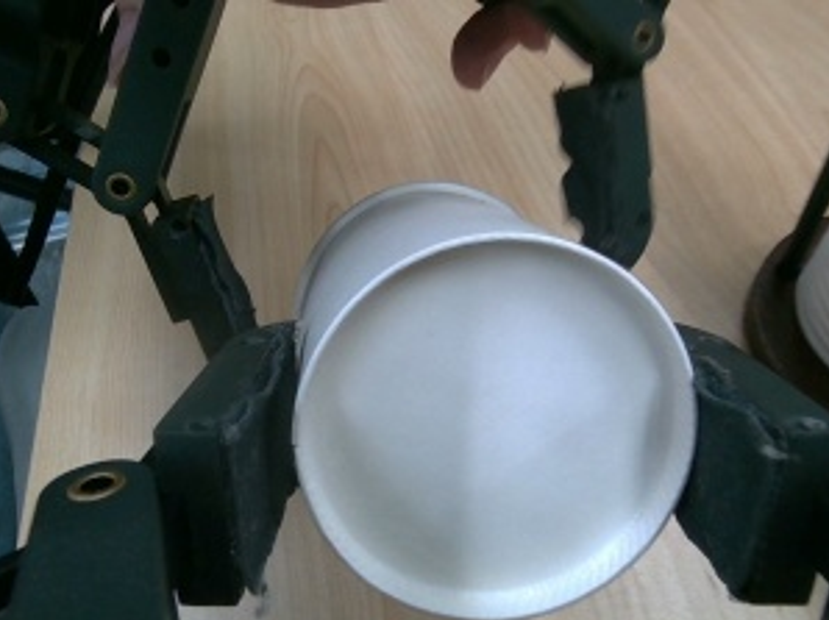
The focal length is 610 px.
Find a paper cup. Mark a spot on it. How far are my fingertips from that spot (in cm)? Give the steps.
Where the fingertips would meet: pixel (468, 379), depth ≈ 11.2 cm
Paper cup: pixel (499, 412), depth ≈ 8.4 cm
Forward = object depth − fingertip depth = 8.4 − 11.2 = -2.8 cm
Right of the fingertips ≈ 0.2 cm
Down from the fingertips ≈ 0.3 cm
Straight-line distance = √(forward² + right² + down²) = √((-2.8)² + 0.2² + 0.3²) = 2.8 cm
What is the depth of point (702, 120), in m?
0.273
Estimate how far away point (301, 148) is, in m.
0.295
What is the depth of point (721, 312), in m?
0.215
